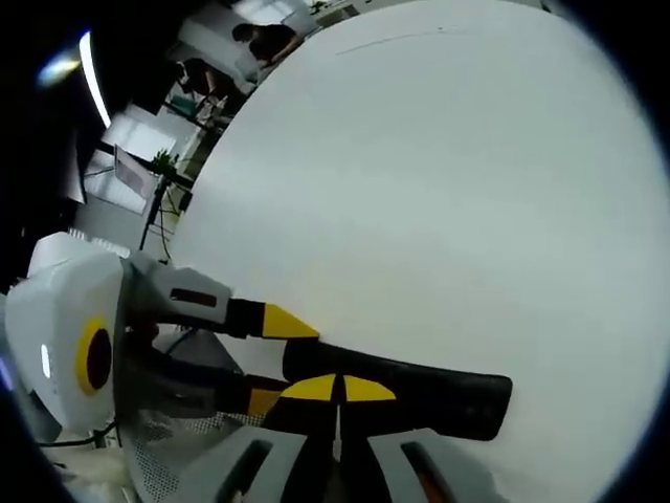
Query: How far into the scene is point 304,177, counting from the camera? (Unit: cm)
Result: 21.7 cm
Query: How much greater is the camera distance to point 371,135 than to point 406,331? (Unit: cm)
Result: 5.6 cm
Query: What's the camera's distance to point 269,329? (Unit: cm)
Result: 12.9 cm
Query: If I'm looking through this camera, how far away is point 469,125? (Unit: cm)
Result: 12.4 cm
